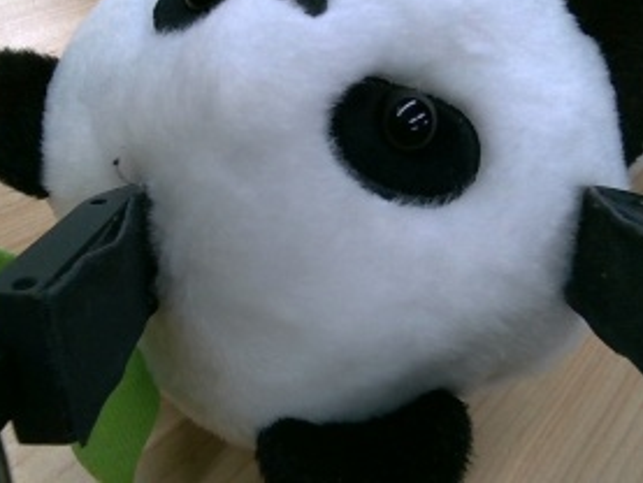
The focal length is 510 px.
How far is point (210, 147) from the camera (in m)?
0.08
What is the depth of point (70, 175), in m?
0.10
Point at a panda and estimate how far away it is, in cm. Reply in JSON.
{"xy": [363, 91], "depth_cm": 8.0}
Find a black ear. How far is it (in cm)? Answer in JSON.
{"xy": [8, 101], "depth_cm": 10.3}
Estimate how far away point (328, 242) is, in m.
0.08
